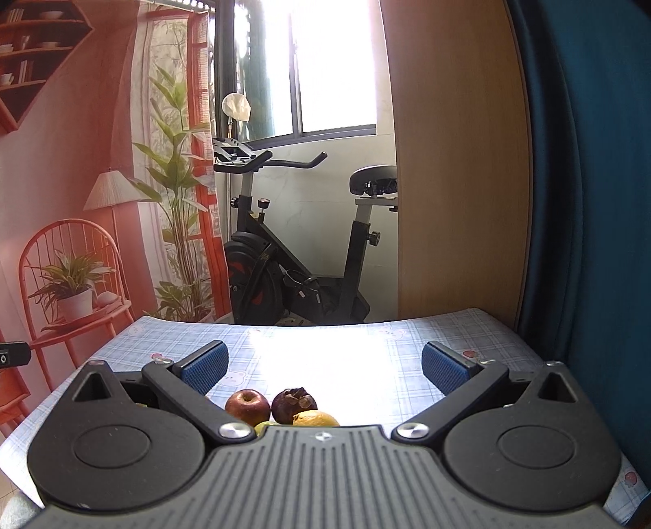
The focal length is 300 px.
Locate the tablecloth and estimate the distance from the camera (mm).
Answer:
(346, 354), 544 mm

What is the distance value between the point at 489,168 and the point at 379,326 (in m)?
0.418

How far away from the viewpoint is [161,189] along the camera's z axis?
1.068 metres

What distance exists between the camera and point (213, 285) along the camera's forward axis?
1333 millimetres

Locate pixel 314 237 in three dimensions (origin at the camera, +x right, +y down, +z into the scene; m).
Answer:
(-0.031, -0.173, 1.563)

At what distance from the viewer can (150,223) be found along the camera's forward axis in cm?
104.6

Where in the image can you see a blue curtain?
(590,204)

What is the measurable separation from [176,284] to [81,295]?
1.386 ft

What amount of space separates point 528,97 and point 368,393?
2.179 ft

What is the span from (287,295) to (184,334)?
30.90 inches

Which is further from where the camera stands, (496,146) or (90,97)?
(90,97)

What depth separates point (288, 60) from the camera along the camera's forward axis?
1482mm

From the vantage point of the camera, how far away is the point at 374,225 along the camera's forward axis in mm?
1281

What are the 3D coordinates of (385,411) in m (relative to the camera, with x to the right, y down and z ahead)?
(0.090, 0.196, 0.391)

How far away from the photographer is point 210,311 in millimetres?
1329

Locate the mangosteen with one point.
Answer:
(293, 404)

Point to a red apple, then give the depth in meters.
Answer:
(247,406), 0.349 meters

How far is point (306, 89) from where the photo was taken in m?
1.507

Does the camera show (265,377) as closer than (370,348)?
Yes

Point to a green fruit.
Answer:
(262, 425)

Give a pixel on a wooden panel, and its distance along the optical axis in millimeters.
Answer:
[459,183], 603 millimeters

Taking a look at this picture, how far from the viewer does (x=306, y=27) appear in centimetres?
136.4

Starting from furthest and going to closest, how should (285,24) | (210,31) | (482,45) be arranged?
(285,24)
(210,31)
(482,45)
